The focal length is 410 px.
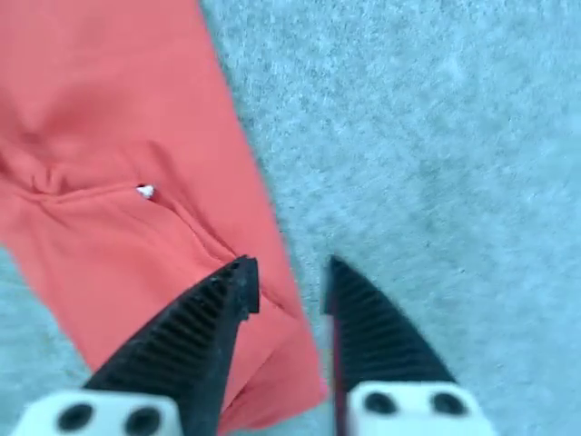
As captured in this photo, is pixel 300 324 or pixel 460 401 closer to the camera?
pixel 460 401

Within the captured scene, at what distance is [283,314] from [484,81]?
169 millimetres

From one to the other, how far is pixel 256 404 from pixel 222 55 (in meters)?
0.193

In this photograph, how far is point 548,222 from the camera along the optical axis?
0.865 ft

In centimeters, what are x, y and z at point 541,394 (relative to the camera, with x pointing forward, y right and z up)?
(30.6, 19.1, -13.6)

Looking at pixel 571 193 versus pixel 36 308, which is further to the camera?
pixel 571 193

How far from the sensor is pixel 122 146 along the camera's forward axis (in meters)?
0.188

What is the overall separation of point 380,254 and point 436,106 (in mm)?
87

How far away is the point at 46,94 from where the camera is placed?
6.86 inches

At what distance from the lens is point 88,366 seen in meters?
0.211

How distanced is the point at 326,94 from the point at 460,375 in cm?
21.1

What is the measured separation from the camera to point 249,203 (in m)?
0.211

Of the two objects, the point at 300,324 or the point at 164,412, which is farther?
the point at 300,324

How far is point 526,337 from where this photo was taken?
287mm

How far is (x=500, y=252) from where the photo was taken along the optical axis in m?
0.262

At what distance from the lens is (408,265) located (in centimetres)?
24.8

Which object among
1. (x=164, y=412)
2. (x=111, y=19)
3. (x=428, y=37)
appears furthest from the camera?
(x=428, y=37)

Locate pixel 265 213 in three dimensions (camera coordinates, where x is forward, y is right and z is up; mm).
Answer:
(215, -10, 0)

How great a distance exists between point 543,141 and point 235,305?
0.221m

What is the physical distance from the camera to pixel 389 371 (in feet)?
0.281

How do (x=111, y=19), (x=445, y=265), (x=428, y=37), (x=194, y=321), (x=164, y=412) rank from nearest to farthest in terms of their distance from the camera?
(x=164, y=412)
(x=194, y=321)
(x=111, y=19)
(x=428, y=37)
(x=445, y=265)

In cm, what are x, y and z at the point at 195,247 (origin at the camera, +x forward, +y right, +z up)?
(20.9, -4.5, -1.8)
